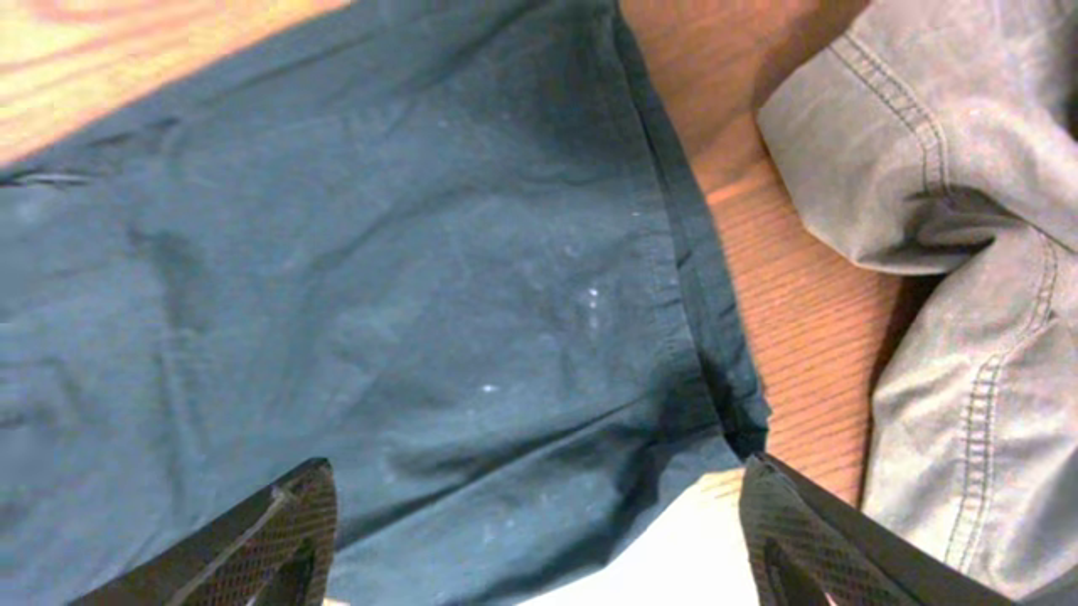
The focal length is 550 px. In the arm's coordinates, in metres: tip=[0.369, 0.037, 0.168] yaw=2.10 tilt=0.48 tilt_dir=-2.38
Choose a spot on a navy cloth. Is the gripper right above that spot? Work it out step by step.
Navy cloth: at (361, 258)
Going straight down, the gripper lands at: (578, 385)
Offset right in the image ≈ -0.112 m
Offset up in the image ≈ 0.063 m
Image right, in the arm's axes = (cos(yaw), sin(yaw)) = (cos(2.10), sin(2.10)) = (-0.505, 0.863)
Image up, in the arm's axes = (-sin(yaw), cos(yaw)) = (-0.863, -0.505)
Move = offset right · image right + offset up · image up = -0.112 · (-0.505, 0.863) + 0.063 · (-0.863, -0.505) = (0.002, -0.128) m
Goal = tip + move = (0.369, 0.037) + (0.002, -0.128) = (0.371, -0.091) m
Distance to move = √(0.002² + (-0.128)²) = 0.128 m
Lined up (within 0.02 m)? 0.128 ≥ 0.02, so no
